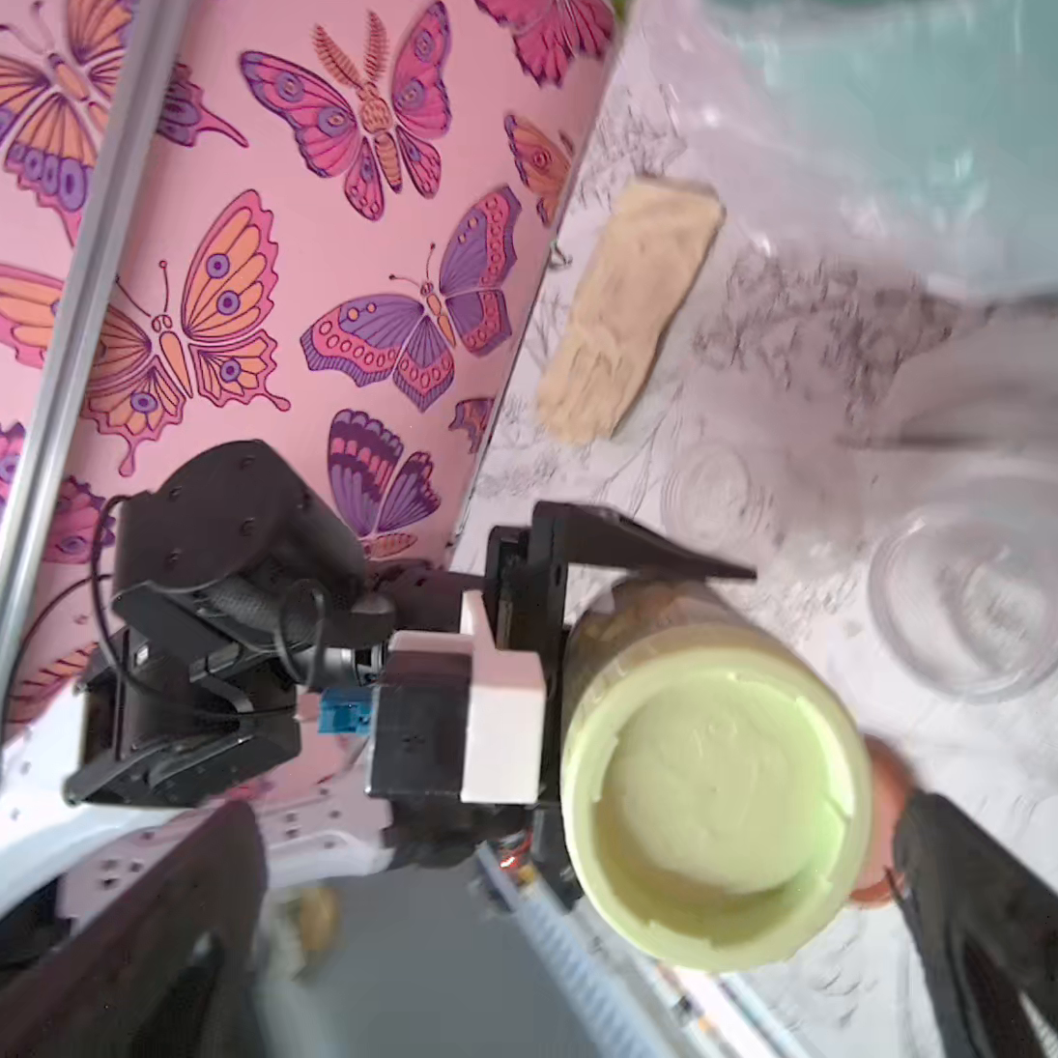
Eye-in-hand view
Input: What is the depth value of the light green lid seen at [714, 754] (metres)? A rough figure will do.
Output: 0.16 metres.
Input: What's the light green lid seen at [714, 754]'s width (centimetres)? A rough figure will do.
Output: I'd estimate 7 centimetres.
